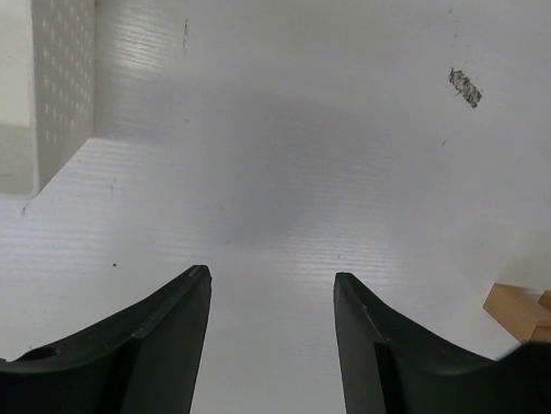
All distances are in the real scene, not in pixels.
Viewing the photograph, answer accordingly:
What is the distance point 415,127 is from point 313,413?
24.5 cm

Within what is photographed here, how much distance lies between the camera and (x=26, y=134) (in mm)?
231

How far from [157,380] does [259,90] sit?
19.1cm

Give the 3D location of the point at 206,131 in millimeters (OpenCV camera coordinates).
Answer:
(-40, -43, 254)

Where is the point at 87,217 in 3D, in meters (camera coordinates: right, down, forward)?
(-0.112, 0.006, 0.258)

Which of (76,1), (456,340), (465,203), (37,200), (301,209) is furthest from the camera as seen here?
(456,340)

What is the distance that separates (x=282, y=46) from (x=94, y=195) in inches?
5.41

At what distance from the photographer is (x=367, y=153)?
27.9 cm

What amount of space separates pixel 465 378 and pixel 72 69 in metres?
0.193

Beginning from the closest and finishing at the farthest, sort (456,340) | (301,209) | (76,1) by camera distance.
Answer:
(76,1)
(301,209)
(456,340)

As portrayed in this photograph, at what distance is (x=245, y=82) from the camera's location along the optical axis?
0.815 ft

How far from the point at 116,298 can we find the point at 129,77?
5.46 inches

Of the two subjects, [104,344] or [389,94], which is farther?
[389,94]

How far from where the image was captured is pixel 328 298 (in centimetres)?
31.3

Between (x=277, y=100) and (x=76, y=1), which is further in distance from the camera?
(x=277, y=100)

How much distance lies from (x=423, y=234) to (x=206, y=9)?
0.206m

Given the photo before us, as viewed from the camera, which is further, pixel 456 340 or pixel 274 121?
pixel 456 340

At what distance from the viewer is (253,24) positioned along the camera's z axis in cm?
23.8

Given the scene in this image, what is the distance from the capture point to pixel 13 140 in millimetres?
216

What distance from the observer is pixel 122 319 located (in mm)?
97

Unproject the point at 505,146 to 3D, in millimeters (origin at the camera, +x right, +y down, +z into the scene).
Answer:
(161, -42, 297)

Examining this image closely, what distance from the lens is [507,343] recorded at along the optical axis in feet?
1.211

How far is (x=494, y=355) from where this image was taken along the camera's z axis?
371mm
